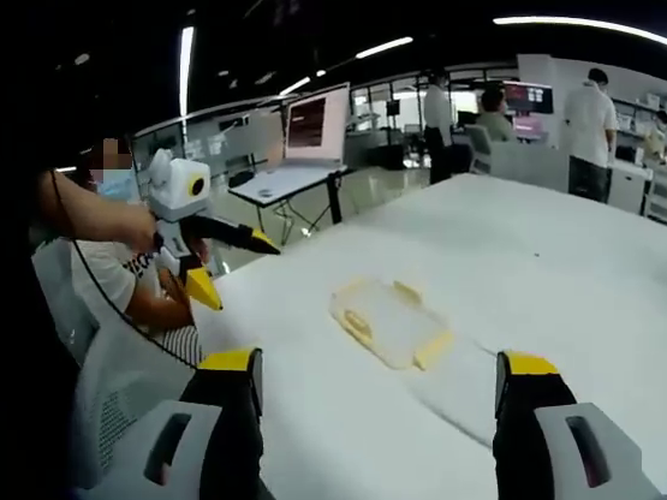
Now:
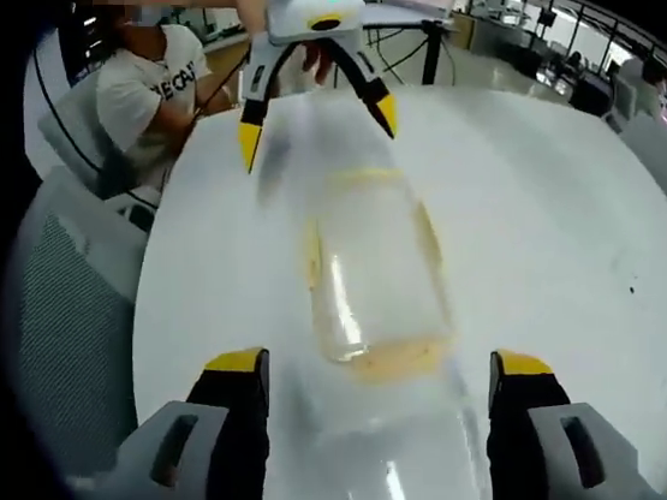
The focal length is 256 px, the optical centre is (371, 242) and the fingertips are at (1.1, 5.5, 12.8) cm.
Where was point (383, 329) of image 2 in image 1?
[414, 342]
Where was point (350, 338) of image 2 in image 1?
[399, 353]
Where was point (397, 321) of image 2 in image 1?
[418, 336]
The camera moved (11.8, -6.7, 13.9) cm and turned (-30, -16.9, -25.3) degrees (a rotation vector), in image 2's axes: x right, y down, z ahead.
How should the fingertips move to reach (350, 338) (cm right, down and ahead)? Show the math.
Same point in image 1: (399, 353)
Lens distortion: small
Corrected for the turn = (399, 353) rotated by (30, 16.9, 25.3) degrees = (452, 236)
Parallax in x = 452 - 350 = 102 px
Pixels from centre = 452 - 371 = 81 px
Depth = (focal length · move right - pixels from centre · move ahead) / parallax = (256 · 11.8 - 81 · 13.9) / 102 = (3020.8 - 1125.9) / 102 = 1894.9 / 102 = 18.6 cm
Right of the camera ≈ -1.6 cm
Down from the camera ≈ 7.3 cm
From the fingertips = (right, down, depth) - fingertips = (-1.6, 7.3, 18.6) - (1.1, 5.5, 12.8) = (-2.7, 1.8, 5.8) cm
Is that point where the fingertips would close? no
